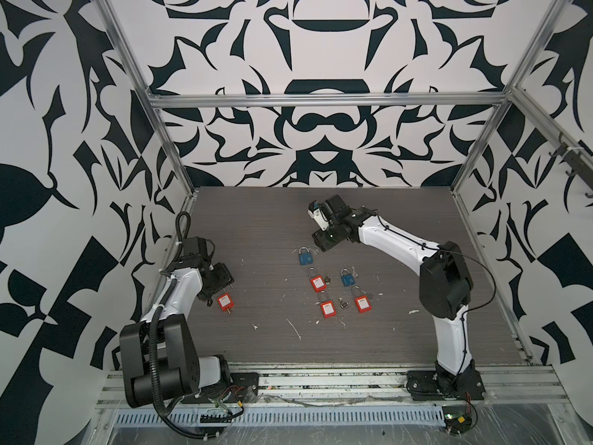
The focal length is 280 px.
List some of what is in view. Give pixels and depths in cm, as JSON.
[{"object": "white slotted cable duct", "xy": [413, 416], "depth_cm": 71.7}, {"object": "small electronics board", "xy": [456, 417], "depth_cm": 72.2}, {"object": "aluminium base rail", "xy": [451, 386], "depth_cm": 65.4}]
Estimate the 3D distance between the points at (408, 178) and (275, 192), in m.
0.601
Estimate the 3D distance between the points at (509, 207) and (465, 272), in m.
0.564
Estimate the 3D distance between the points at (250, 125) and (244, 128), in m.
0.026
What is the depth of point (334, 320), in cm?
87.6
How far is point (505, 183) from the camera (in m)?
0.976
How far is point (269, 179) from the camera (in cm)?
125.9
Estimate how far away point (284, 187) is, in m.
1.283
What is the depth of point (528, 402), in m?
0.731
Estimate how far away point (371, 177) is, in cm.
125.5
